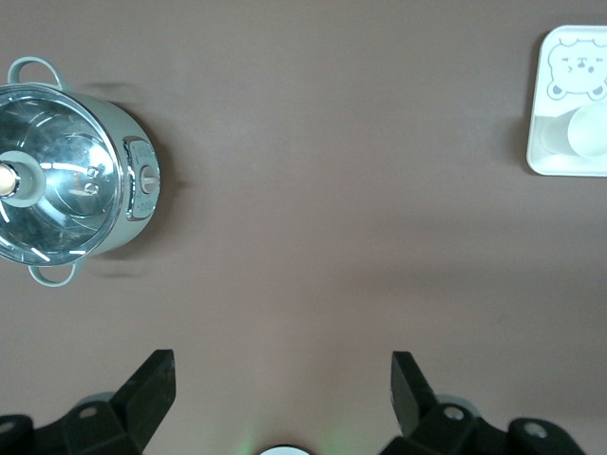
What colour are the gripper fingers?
Black
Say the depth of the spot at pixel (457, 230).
61.2 centimetres
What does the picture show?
A robot gripper's two black fingers over a plain greyish-beige surface, with a glass-lidded electric pot on the left and a white tray holding a white cup at the upper right.
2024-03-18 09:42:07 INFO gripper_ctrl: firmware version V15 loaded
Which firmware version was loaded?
V15
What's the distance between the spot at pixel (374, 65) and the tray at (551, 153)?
31.1 centimetres
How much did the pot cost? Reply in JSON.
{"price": null, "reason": "The photo doesn't show what the pot cost."}
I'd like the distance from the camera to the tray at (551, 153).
57.4 centimetres
